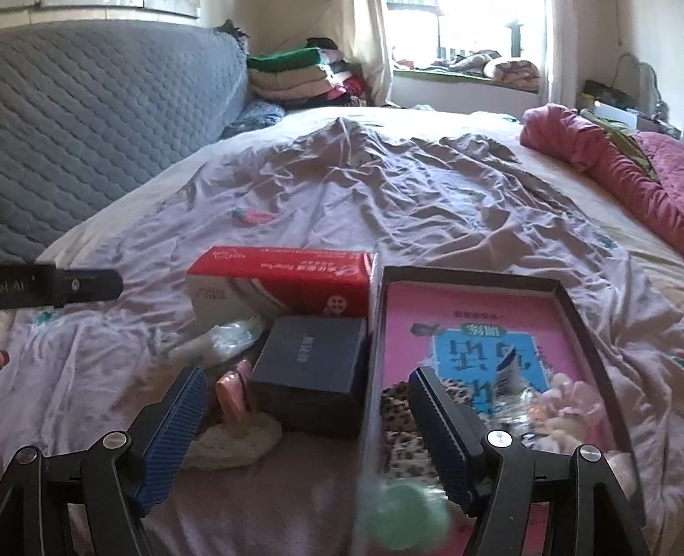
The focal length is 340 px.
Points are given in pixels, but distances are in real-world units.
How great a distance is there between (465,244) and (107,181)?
0.82m

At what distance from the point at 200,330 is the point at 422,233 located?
34.4 centimetres

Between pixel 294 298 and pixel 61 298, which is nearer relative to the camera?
pixel 61 298

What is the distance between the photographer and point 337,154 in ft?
2.38

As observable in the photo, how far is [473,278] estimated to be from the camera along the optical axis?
1.195 ft

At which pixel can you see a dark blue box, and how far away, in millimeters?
[312,366], 231 millimeters

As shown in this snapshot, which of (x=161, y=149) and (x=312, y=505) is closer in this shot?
(x=312, y=505)

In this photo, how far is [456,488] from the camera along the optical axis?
0.233 ft

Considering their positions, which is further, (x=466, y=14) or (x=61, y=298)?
(x=466, y=14)

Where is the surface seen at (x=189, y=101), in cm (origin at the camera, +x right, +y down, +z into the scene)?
(-55.6, -67.0, 104.5)

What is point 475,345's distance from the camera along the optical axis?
0.31m

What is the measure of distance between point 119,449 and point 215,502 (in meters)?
0.17

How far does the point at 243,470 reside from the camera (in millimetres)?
209

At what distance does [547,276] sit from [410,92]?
272.6 cm

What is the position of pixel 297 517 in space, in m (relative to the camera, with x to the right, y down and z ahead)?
(-0.026, 0.161, 0.183)

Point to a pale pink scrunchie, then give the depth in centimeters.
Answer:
(572,403), 20.2 centimeters

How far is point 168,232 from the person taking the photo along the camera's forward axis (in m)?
0.52

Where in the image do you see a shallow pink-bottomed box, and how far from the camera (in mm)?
(481, 311), 345 mm

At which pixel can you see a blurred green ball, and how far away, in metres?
(407, 513), 0.146 metres

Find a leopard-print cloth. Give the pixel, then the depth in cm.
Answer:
(399, 432), 21.9 cm

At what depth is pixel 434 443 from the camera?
0.09m

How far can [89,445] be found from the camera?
0.653 ft
